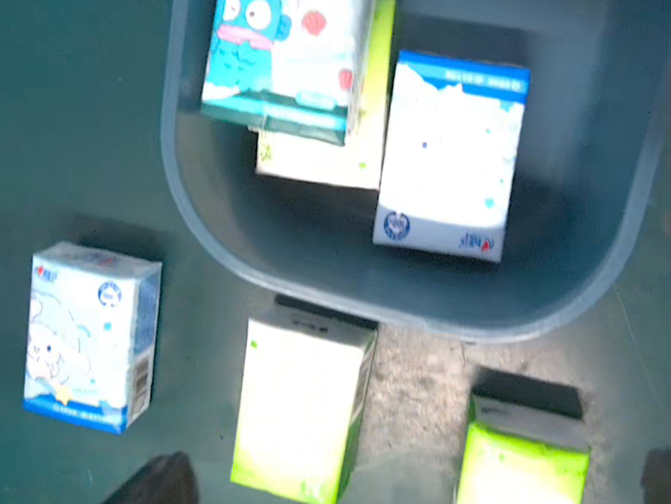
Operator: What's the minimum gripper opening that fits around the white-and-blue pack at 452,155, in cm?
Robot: 5.3cm
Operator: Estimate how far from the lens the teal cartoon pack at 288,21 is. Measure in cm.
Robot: 19.0cm
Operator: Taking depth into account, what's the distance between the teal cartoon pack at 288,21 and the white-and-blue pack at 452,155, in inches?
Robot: 3.1in
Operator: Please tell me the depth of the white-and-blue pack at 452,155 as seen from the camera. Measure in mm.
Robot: 218mm
